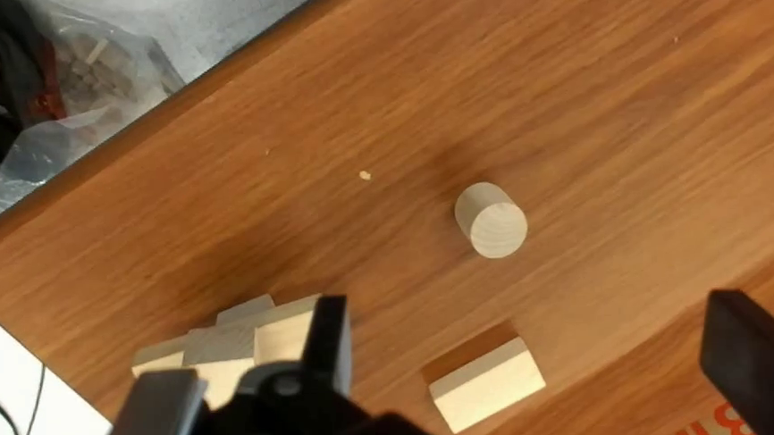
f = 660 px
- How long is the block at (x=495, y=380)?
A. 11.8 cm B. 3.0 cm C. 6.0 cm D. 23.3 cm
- C
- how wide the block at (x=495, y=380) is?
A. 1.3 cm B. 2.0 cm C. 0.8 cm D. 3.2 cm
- D
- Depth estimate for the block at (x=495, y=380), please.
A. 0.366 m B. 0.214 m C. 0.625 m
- A
